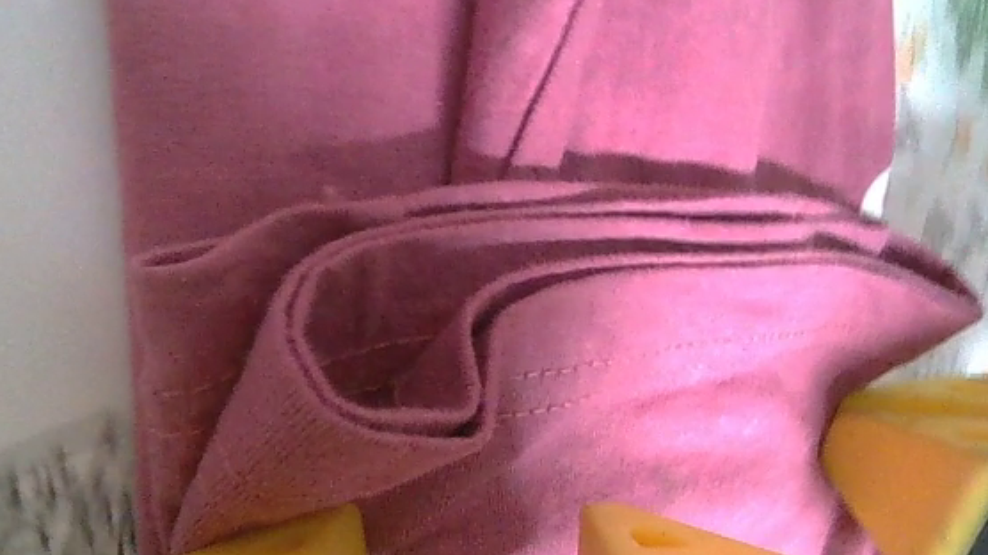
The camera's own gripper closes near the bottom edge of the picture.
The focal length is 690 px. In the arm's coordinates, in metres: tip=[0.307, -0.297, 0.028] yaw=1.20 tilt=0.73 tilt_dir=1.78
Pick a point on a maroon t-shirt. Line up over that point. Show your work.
Maroon t-shirt: pixel (594, 68)
Spot straight below the gripper: (447, 522)
Error right in the image ≈ 0.029 m
Error up in the image ≈ 0.066 m
Image right, in the arm's axes = (cos(yaw), sin(yaw)) = (cos(1.20), sin(1.20)) = (0.362, 0.932)
Image up, in the arm's axes = (-sin(yaw), cos(yaw)) = (-0.932, 0.362)
Move = error right × image right + error up × image up = 0.029 × (0.362, 0.932) + 0.066 × (-0.932, 0.362) = (-0.051, 0.051) m
New position = tip + move = (0.307, -0.297) + (-0.051, 0.051) = (0.256, -0.246) m
Length of the move = √((-0.051)² + 0.051²) = 0.072 m
Lined up before the move (within 0.02 m)? 0.072 ≥ 0.02, so no
